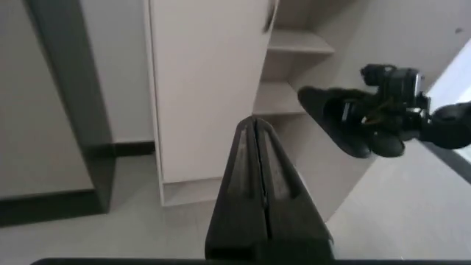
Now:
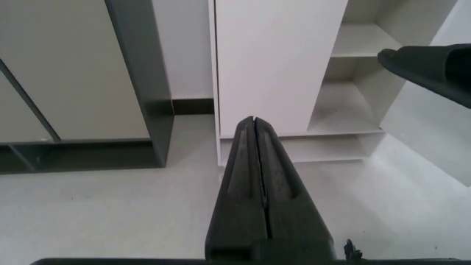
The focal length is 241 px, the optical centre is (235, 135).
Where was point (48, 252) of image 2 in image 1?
out of view
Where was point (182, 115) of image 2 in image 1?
[124, 157]
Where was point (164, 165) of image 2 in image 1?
[107, 211]
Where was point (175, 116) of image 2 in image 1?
[117, 158]
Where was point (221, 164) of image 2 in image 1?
[165, 204]
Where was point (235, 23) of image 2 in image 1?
[172, 101]
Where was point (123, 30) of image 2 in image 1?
[69, 105]
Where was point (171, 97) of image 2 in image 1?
[113, 141]
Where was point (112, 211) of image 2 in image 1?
out of view
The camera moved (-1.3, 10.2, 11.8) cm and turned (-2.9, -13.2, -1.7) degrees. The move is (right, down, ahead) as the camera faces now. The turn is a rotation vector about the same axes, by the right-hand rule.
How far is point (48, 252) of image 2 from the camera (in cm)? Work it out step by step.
Match in image 1: out of view, so can't triangulate
Depth by eye ≈ 56.7 cm
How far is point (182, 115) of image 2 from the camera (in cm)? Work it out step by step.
Match in image 1: (124, 157)
Lens distortion: small
With the camera's turn undone = (124, 157) rotated by (2.9, 13.2, 1.7) degrees = (186, 141)
Parallax in y = 141 - 115 = 26 px
Pixels from centre = 141 - 135 = 6 px
Depth = (focal length · move down - pixels from centre · move ahead) / parallax = (241 · 10.2 - 6 · 11.8) / 26 = (2458.2 - 70.8) / 26 = 2387.4 / 26 = 91.8 cm
